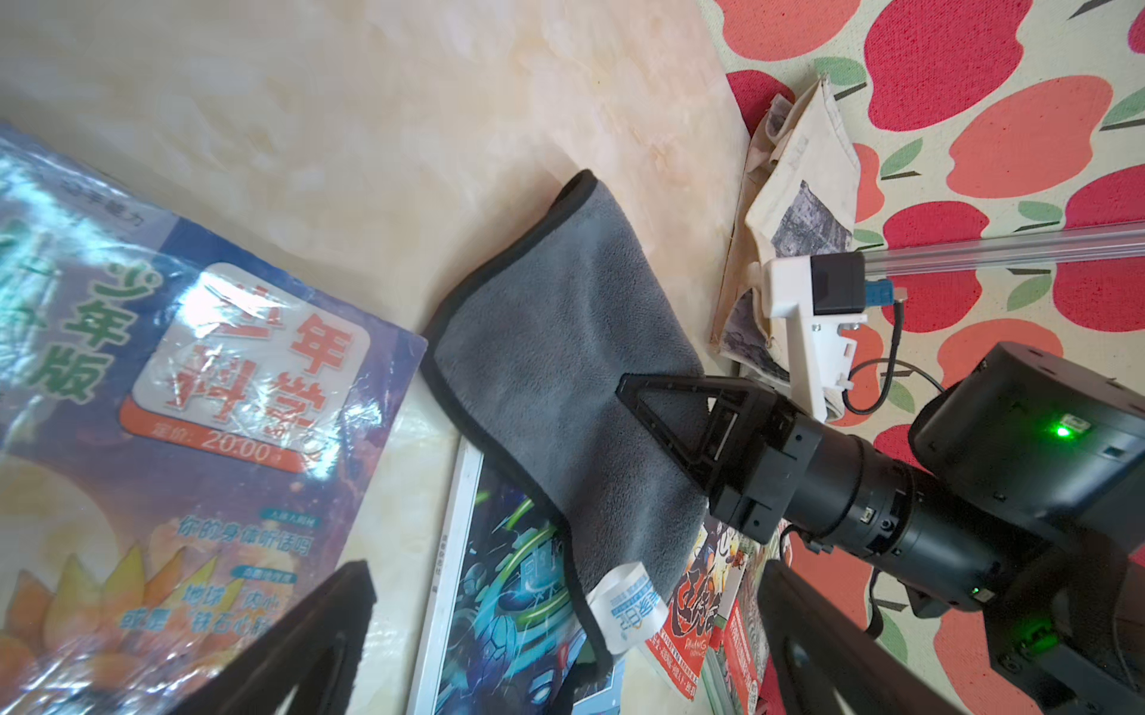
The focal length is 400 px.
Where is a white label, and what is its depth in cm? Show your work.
Position in the image: (624, 609)
Endpoints: (606, 574), (644, 641)
Apparent size = √((644 - 606)² + (641 - 574)²) = 77 px
True size ≈ 4.4 cm
Depth = focal length · true size / apparent size = 400 · 4.4 / 77 = 22.9 cm
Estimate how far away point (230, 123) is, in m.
0.14
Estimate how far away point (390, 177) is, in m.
0.18
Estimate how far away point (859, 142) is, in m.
0.56
